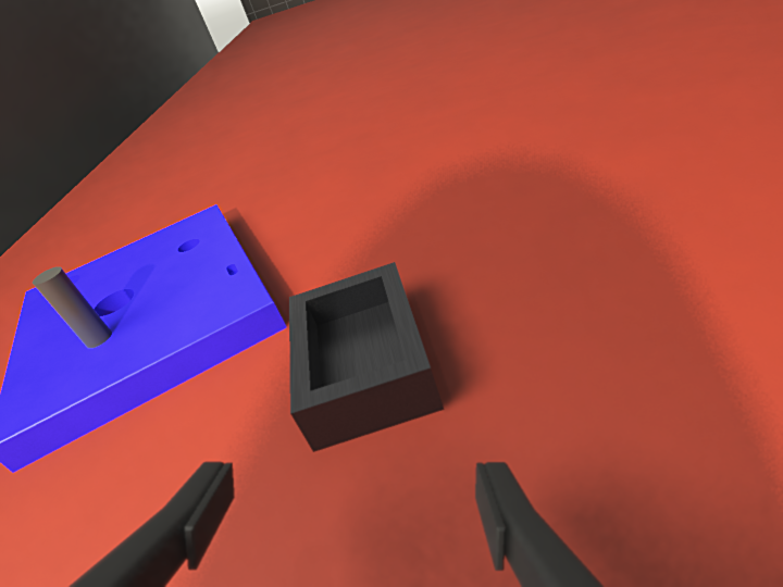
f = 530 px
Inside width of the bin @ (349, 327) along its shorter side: 3.9 cm
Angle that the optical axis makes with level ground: 35°
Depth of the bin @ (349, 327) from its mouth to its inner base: 1.6 cm
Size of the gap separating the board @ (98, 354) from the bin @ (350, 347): 1.5 cm
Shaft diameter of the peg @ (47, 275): 1.5 cm
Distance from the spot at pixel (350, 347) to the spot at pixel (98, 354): 14.1 cm
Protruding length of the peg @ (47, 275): 4.5 cm
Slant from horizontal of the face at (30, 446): 90°
